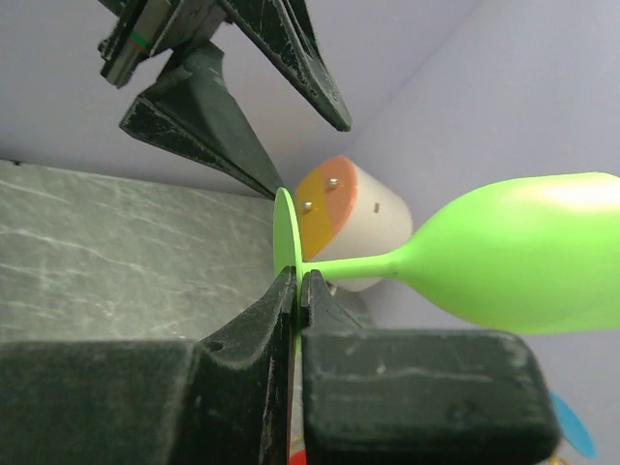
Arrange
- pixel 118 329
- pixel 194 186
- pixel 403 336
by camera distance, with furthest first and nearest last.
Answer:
1. pixel 194 186
2. pixel 118 329
3. pixel 403 336

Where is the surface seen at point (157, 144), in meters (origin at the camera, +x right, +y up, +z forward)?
(-0.077, 0.041, 0.183)

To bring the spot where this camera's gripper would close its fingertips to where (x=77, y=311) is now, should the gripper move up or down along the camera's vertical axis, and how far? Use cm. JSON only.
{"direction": "down", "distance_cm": 8.8}

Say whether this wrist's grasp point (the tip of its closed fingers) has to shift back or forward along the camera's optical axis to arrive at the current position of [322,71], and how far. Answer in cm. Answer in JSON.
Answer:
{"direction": "forward", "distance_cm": 1.9}

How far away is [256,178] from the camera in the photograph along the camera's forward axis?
0.609 ft

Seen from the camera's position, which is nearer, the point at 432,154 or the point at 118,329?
the point at 118,329

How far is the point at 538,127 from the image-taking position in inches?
27.86

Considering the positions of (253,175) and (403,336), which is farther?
(253,175)

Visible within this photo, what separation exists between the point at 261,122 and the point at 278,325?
2.382ft

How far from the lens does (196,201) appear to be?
0.77 meters

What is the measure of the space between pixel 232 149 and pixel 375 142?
2.589 ft

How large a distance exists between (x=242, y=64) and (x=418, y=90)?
1.383 ft

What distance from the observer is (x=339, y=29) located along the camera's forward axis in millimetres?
671

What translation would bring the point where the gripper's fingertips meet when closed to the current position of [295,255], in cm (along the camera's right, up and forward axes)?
(-0.5, 0.7, -0.2)

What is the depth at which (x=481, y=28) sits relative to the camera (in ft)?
2.54

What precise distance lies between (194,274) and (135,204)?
160mm

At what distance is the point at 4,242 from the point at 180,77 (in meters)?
0.45

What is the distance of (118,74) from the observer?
6.55 inches

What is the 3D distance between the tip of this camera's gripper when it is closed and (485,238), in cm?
7.9

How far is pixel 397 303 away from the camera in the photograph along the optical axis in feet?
2.90

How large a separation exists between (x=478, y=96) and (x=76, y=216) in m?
0.77

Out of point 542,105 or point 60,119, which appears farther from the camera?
point 542,105

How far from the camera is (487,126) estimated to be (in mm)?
766

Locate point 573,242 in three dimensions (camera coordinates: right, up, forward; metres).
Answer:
(0.108, -0.005, 0.158)

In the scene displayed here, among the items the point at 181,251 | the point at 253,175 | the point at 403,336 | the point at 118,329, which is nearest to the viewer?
the point at 403,336

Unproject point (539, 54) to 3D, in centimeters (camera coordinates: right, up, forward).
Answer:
(41.7, 32.9, 70.7)

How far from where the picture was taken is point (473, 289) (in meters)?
0.17
